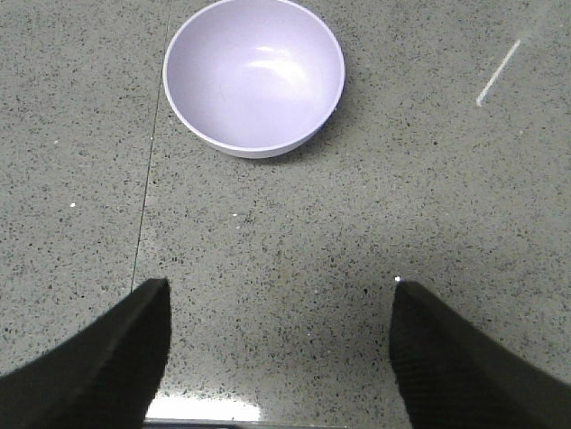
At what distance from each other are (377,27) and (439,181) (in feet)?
0.515

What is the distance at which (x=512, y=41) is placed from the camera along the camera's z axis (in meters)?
0.406

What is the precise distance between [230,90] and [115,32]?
12.9 centimetres

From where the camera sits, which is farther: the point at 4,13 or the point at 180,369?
the point at 4,13

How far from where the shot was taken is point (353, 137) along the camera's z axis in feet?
1.225

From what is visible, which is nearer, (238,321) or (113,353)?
(113,353)

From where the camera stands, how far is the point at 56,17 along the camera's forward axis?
1.340ft

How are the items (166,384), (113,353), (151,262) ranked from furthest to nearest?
(151,262) > (166,384) > (113,353)

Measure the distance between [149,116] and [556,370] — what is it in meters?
0.366

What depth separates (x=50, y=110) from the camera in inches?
14.93

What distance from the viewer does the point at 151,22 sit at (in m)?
0.407

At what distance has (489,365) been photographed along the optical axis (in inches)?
3.12

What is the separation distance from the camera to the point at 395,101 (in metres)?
0.385

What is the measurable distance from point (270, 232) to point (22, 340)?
0.632 feet

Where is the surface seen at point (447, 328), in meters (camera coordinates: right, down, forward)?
(0.033, 0.023, 0.092)

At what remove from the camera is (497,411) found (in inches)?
2.68

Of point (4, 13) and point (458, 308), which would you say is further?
point (4, 13)

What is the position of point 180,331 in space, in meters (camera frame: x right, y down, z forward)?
(-0.075, 0.085, 0.326)

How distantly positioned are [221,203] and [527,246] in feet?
0.784

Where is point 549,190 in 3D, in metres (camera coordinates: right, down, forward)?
(0.212, -0.020, 0.362)

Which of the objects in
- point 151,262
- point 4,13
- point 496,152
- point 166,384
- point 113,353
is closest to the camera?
point 113,353

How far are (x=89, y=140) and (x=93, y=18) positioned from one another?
12.5 cm

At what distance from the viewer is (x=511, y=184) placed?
1.193 feet
